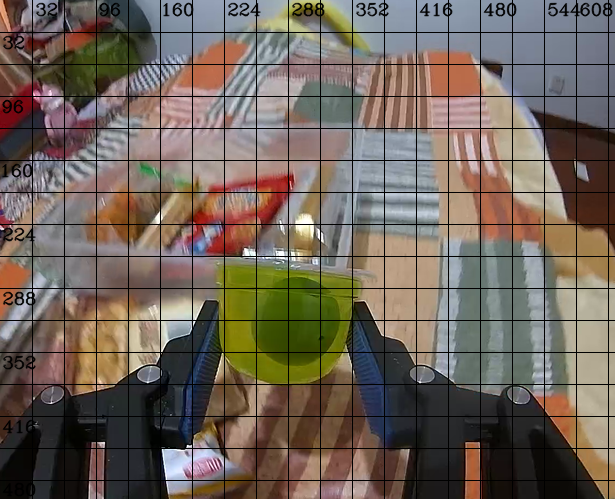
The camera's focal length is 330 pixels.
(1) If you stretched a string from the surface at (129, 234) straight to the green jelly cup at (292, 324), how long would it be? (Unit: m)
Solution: 0.206
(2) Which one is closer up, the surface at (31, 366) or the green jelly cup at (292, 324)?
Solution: green jelly cup at (292, 324)
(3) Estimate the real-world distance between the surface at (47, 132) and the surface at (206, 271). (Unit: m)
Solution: 1.178
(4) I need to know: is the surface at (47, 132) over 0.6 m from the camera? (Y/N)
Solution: Y
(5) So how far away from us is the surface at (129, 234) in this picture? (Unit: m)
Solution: 0.245
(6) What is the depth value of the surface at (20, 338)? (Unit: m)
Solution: 0.234
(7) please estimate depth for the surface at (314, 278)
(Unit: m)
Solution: 0.097
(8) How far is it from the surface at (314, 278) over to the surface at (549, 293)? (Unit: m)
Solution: 0.206
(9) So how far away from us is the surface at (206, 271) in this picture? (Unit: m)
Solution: 0.180
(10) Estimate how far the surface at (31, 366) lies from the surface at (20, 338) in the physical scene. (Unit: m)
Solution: 0.051
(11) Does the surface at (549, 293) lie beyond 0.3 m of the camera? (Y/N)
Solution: N
